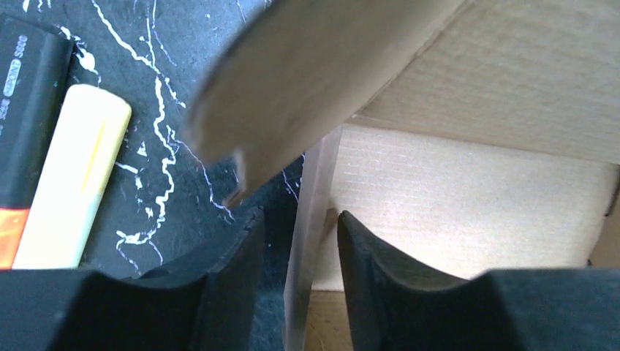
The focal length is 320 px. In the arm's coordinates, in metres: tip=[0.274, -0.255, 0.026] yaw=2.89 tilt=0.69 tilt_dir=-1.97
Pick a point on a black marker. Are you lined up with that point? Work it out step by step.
Black marker: at (25, 96)
Going straight down, the gripper lands at: (297, 211)
Offset right in the image ≈ -0.106 m
Offset up in the image ≈ 0.054 m
Image right, in the arm's axes = (cos(yaw), sin(yaw)) = (cos(2.89), sin(2.89)) = (-0.969, 0.249)
Image up, in the arm's axes = (-sin(yaw), cos(yaw)) = (-0.249, -0.969)
Move = offset right × image right + offset up × image up = -0.106 × (-0.969, 0.249) + 0.054 × (-0.249, -0.969) = (0.089, -0.079) m
Goal = tip + move = (0.274, -0.255) + (0.089, -0.079) = (0.363, -0.334) m
Distance to move = √(0.089² + (-0.079)²) = 0.119 m
Lined up (within 0.02 m)? 0.119 ≥ 0.02, so no
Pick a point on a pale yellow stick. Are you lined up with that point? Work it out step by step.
Pale yellow stick: at (69, 183)
Going straight down, the gripper lands at: (297, 211)
Offset right in the image ≈ -0.095 m
Offset up in the image ≈ 0.019 m
Image right, in the arm's axes = (cos(yaw), sin(yaw)) = (cos(2.89), sin(2.89)) = (-0.969, 0.249)
Image up, in the arm's axes = (-sin(yaw), cos(yaw)) = (-0.249, -0.969)
Move = offset right × image right + offset up × image up = -0.095 × (-0.969, 0.249) + 0.019 × (-0.249, -0.969) = (0.087, -0.042) m
Goal = tip + move = (0.274, -0.255) + (0.087, -0.042) = (0.361, -0.297) m
Distance to move = √(0.087² + (-0.042)²) = 0.097 m
Lined up (within 0.02 m)? 0.097 ≥ 0.02, so no
